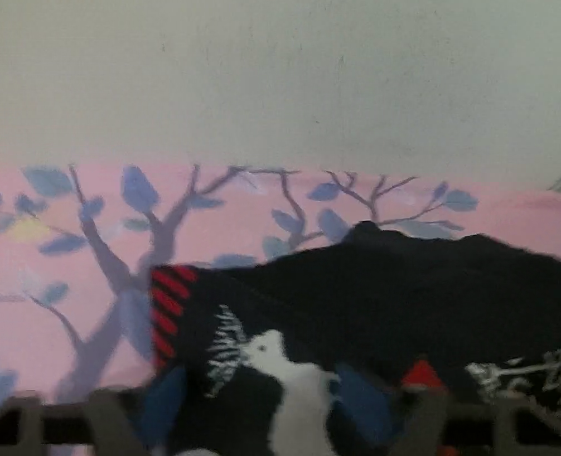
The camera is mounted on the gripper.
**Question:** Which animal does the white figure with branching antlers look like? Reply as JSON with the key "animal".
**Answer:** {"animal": "deer"}

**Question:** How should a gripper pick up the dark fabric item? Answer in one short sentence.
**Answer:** Pinch a fold of the fabric gently and lift it slowly, since it is soft and floppy.

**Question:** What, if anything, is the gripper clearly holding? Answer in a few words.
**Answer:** Nothing that can be clearly seen

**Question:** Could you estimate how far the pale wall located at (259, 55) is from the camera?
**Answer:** Around 285 millimeters.

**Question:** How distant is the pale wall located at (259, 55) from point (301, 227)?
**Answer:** Around 129 millimeters.

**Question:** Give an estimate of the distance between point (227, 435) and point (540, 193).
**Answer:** Around 422 millimeters.

